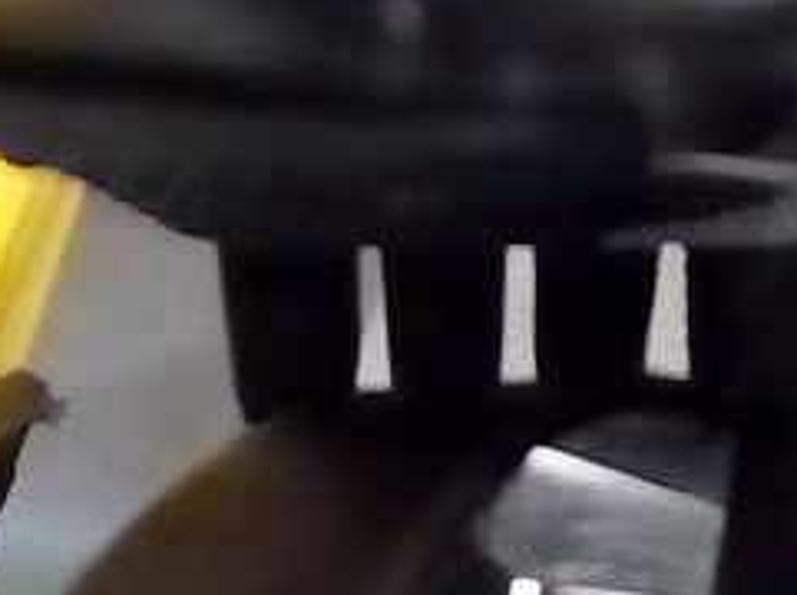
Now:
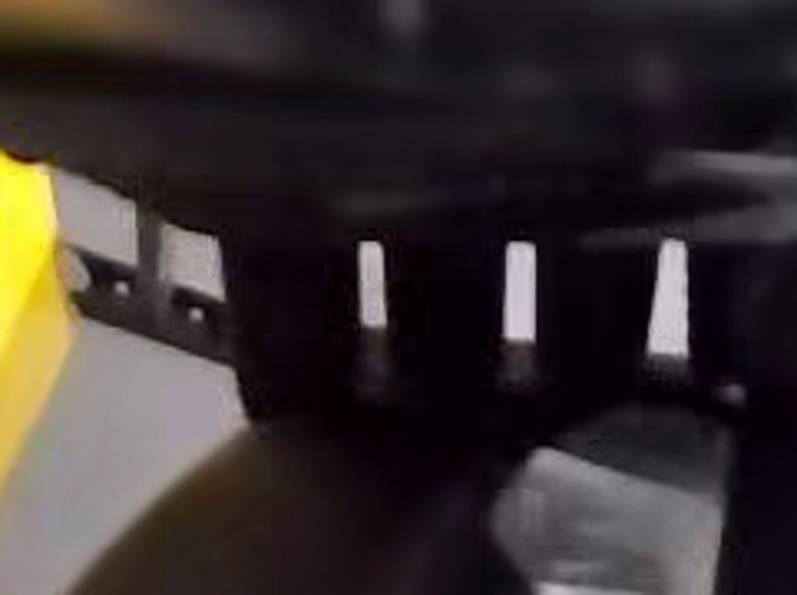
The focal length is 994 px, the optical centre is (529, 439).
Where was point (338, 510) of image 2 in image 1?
on the gripper
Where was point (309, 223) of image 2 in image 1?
on the gripper
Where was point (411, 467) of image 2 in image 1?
on the gripper
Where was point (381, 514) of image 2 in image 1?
on the gripper
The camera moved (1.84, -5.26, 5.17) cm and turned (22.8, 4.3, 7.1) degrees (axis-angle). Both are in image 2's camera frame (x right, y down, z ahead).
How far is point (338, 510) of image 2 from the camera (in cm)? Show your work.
Same point in image 1: it moves with the camera, so can't triangulate
Estimated depth ≈ 8.0 cm
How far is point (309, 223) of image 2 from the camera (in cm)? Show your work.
Same point in image 1: it moves with the camera, so can't triangulate
Estimated depth ≈ 7.1 cm
